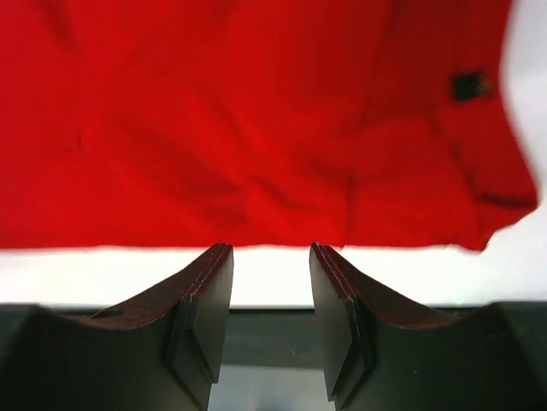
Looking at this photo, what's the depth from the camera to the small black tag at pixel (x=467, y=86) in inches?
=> 6.2 inches
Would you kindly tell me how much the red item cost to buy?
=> I'm sorry, but I can't tell its price from the photo.
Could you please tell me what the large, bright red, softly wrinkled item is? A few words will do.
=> A piece of red fabric
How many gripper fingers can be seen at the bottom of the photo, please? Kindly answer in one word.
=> Two
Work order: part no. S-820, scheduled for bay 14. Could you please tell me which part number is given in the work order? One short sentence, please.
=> The part number in the work order is S-820.
